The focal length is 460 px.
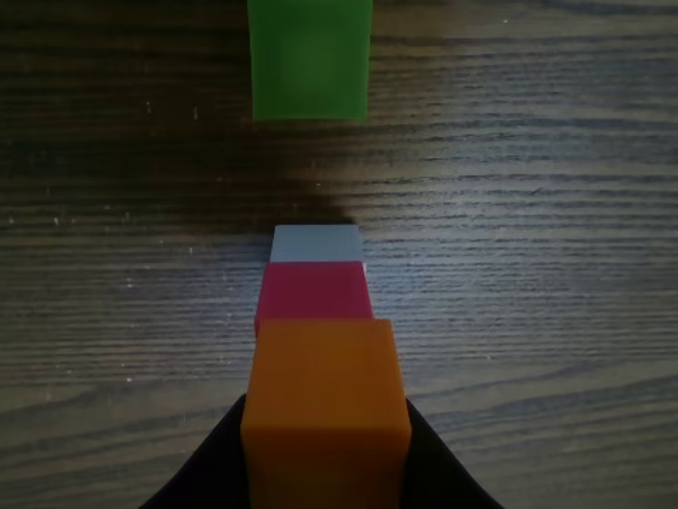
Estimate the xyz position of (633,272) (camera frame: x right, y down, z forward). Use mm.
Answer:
(99, 6, 158)

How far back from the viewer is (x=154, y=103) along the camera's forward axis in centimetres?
12.4

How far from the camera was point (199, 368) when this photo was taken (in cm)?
16.4

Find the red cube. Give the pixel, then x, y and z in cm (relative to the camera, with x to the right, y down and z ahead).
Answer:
(315, 294), at (-0.6, 0.9, 10.6)

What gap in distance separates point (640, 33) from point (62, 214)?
171mm

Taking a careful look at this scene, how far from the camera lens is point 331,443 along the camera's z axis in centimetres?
7.1

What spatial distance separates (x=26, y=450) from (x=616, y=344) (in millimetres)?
233

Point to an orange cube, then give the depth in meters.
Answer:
[326, 410], 0.073 meters

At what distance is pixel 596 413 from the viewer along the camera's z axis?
0.186 metres

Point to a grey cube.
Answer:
[317, 243]

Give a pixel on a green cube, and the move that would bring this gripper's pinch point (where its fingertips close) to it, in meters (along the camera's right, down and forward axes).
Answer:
(310, 57), offset (-0.002, -0.078, 0.000)

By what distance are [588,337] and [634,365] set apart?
25 mm

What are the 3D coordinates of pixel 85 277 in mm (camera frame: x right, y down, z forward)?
(-83, 8, 145)

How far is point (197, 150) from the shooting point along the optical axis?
0.426ft

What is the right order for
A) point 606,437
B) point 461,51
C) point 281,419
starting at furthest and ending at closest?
point 606,437
point 461,51
point 281,419

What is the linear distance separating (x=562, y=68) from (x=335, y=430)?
114mm

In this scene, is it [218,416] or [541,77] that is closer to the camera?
[218,416]

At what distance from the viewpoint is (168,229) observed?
140mm

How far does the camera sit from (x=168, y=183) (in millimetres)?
134

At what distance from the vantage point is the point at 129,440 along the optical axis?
0.178 meters

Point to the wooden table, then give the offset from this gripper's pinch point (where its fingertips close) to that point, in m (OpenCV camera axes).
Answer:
(610, 212), offset (0.090, -0.049, 0.051)

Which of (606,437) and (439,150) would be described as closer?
(439,150)
